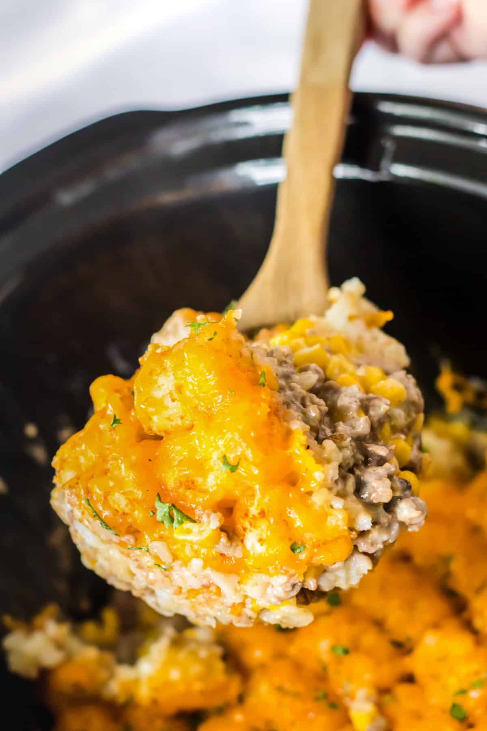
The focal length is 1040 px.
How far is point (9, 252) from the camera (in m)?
0.324
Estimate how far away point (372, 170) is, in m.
0.342
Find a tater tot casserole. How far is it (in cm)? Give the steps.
Position in the image: (247, 463)
Opposite edges: (75, 542), (417, 387)
Size in the image = √((417 − 75)² + (542 − 387)²) = 375 px
Physical size ≈ 8.7 cm
Distance = focal length × physical size / size in the image = 1040 × 8.7 / 375 = 24.1 cm
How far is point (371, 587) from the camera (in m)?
0.325
